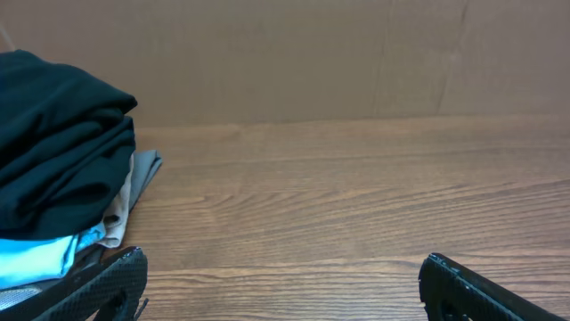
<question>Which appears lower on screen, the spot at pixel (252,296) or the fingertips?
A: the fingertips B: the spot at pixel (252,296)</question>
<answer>B: the spot at pixel (252,296)</answer>
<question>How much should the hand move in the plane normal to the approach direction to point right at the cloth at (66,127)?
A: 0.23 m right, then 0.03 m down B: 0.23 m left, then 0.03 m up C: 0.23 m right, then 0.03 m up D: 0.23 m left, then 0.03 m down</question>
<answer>D: 0.23 m left, then 0.03 m down</answer>
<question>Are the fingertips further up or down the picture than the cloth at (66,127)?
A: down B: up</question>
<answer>A: down</answer>
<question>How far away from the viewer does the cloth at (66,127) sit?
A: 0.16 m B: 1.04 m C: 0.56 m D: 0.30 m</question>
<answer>D: 0.30 m</answer>
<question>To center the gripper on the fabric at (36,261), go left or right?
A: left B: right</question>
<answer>A: left</answer>
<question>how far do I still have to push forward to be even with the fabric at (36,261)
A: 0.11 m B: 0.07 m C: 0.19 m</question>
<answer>A: 0.11 m</answer>
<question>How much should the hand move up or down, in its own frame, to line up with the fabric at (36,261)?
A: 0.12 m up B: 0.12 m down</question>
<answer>B: 0.12 m down</answer>
